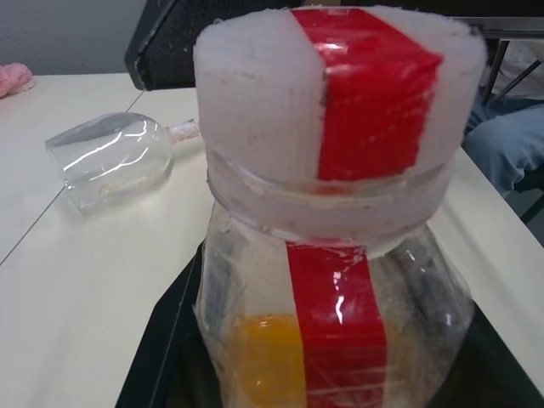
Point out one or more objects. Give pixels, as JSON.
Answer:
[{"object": "wine glass", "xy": [110, 156]}]

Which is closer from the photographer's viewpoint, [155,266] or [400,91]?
[400,91]

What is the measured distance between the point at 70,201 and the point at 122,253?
0.095m

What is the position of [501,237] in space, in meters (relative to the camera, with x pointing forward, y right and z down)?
(0.250, 0.172, 0.024)

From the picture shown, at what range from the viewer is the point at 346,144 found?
8.3cm

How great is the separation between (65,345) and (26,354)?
2.1cm

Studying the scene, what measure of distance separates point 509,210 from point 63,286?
1.131 ft

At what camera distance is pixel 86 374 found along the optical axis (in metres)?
0.179

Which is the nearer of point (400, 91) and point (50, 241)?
point (400, 91)

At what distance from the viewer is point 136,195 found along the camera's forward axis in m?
0.303

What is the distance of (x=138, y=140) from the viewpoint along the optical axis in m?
0.276

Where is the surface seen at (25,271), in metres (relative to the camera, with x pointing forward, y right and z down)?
(0.239, -0.178, 0.048)

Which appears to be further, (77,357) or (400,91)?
(77,357)

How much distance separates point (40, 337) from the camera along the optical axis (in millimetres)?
197

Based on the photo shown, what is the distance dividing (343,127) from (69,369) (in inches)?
7.72

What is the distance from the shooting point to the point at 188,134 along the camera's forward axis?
0.309 metres

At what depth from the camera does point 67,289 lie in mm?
224

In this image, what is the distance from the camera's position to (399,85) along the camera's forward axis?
0.080 m
